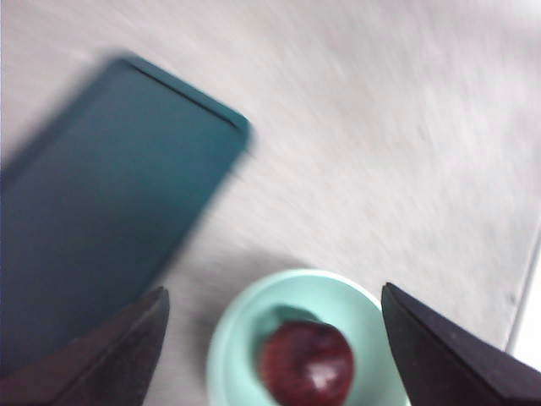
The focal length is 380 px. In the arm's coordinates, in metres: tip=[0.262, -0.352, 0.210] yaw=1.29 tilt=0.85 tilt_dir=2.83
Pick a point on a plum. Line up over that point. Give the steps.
Plum: at (306, 364)
Where the gripper would land: (272, 351)
Offset right in the image ≈ 0.020 m
Offset up in the image ≈ -0.008 m
Image right, in the arm's axes = (cos(yaw), sin(yaw)) = (cos(1.29), sin(1.29)) = (0.277, 0.961)
Image up, in the arm's axes = (-sin(yaw), cos(yaw)) = (-0.961, 0.277)
Move = offset right × image right + offset up × image up = 0.020 × (0.277, 0.961) + (-0.008) × (-0.961, 0.277) = (0.013, 0.017) m
Goal = tip + move = (0.262, -0.352) + (0.013, 0.017) = (0.275, -0.335) m
Length of the move = √(0.013² + 0.017²) = 0.021 m
Lined up before moving (within 0.02 m)? 0.021 ≥ 0.02, so no
